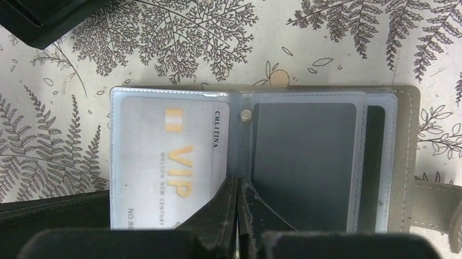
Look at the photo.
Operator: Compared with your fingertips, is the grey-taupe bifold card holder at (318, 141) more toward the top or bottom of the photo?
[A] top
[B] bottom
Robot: [A] top
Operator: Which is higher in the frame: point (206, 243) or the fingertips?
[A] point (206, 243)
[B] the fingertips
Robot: [B] the fingertips
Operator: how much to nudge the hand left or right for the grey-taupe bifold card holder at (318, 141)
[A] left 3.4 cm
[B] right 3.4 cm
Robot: [B] right 3.4 cm
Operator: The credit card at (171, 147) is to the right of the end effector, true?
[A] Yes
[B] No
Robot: [B] No
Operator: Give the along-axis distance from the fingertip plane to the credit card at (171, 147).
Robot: 0.8 cm
